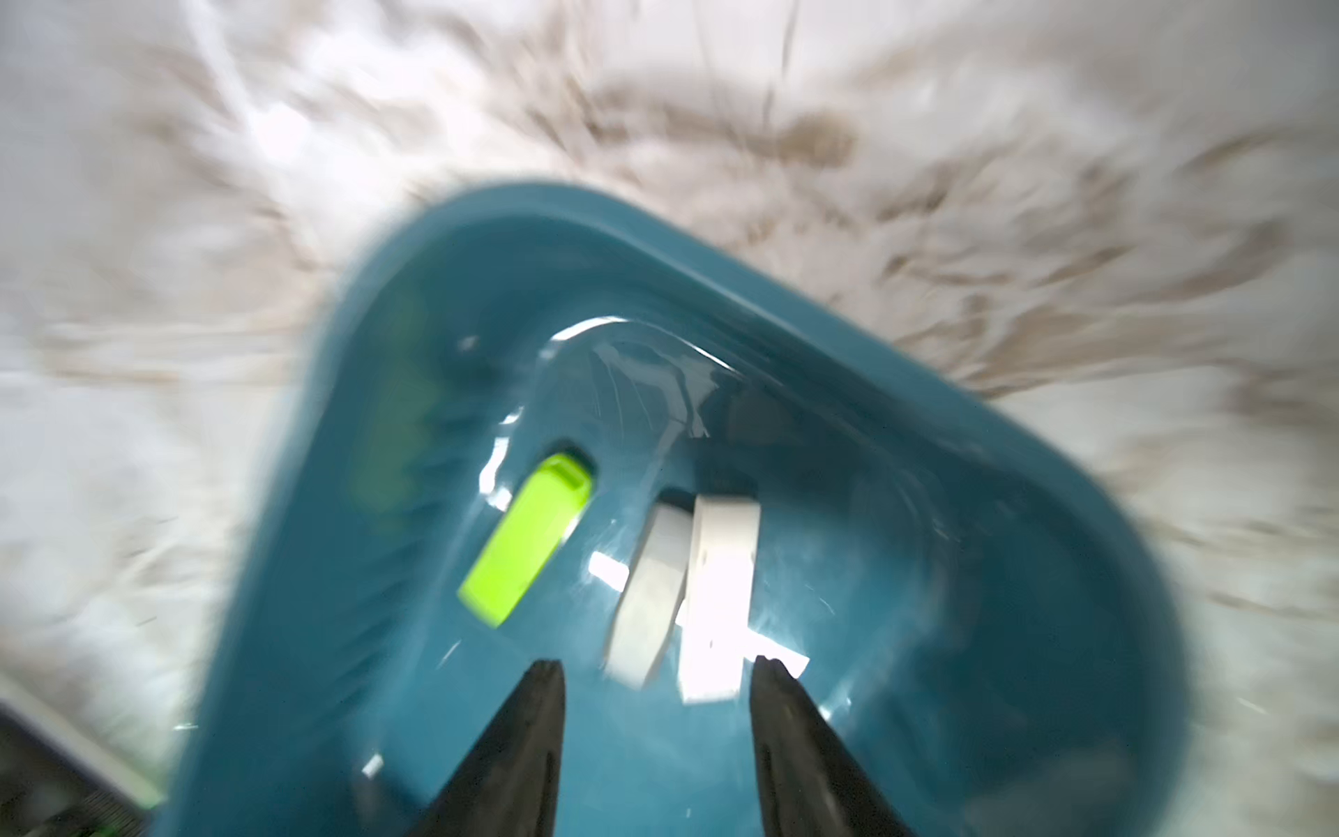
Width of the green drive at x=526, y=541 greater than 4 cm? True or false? False
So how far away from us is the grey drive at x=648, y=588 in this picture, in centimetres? Maybe 14.4 cm.
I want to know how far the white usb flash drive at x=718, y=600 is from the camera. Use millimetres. That's 137 mm.
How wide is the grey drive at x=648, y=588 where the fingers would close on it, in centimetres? The grey drive at x=648, y=588: about 1.8 cm.
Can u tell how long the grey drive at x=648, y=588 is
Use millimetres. Probably 58 mm.
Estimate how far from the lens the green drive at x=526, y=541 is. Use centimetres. Approximately 14.9 cm.
